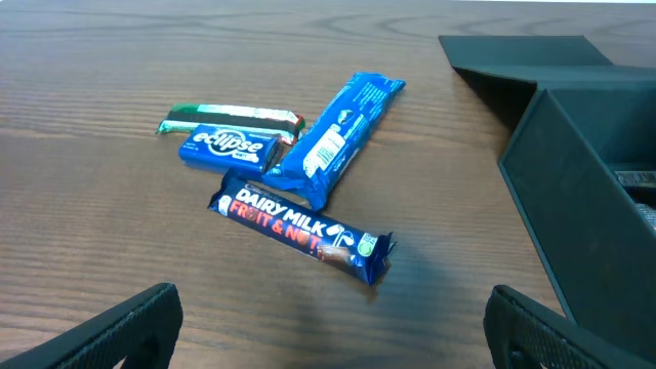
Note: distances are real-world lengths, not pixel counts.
The vector from pixel [569, 112] to pixel [74, 62] has a length of 21.2 inches.
Pixel [40, 301] is at a depth of 8.7 inches.
The picture puts pixel [603, 127] at a depth of 10.3 inches.
Ranking pixel [522, 288] and pixel [74, 62] by depth, the farther comes out as pixel [74, 62].
From where the picture was taken, pixel [569, 112] is about 9.8 inches away.
In terms of distance to the camera, between pixel [584, 82] and pixel [157, 318] the larger belongs to pixel [584, 82].
